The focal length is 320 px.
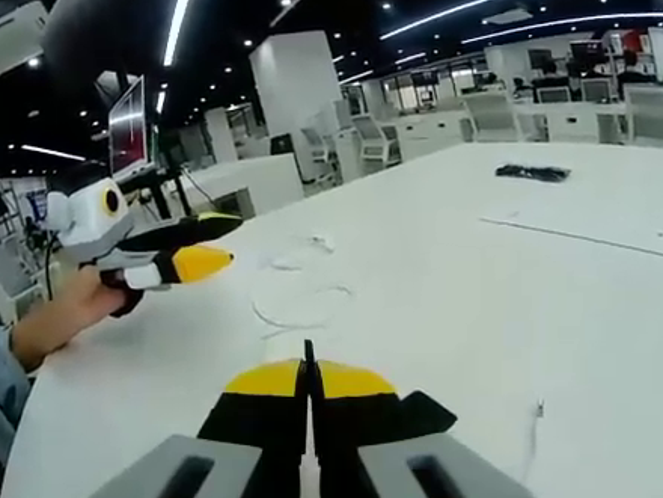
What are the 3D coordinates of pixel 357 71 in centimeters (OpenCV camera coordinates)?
(54.9, -333.5, 535.6)

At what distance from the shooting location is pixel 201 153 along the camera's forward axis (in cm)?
530.4

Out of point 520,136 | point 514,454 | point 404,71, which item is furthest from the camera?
point 404,71

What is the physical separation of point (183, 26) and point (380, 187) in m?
4.159

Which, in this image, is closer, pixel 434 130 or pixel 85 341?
pixel 85 341

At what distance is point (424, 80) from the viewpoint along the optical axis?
5.139 meters

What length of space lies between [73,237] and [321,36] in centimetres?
550.3

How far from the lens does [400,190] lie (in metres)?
0.634

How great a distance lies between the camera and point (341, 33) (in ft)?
15.927

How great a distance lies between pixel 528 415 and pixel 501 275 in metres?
0.163

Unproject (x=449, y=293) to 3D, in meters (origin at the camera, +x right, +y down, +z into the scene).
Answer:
(0.108, 0.041, 0.274)

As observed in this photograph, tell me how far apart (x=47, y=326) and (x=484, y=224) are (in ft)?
1.891

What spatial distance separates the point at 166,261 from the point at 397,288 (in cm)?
21.2

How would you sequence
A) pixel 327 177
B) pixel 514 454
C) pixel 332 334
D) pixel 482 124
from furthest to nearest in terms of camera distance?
pixel 327 177 > pixel 482 124 > pixel 332 334 > pixel 514 454

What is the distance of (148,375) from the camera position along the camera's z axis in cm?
24.0

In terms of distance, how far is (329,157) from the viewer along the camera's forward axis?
176.51 inches

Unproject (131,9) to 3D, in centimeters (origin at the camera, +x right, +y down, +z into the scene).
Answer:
(-47.4, -57.0, 48.7)

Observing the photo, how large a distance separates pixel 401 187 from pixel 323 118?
4.190 meters

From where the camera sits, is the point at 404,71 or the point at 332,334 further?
the point at 404,71

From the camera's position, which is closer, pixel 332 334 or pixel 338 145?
pixel 332 334

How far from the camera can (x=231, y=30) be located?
12.535 ft

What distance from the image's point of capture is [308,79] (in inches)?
178.32

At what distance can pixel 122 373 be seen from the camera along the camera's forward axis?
9.58 inches
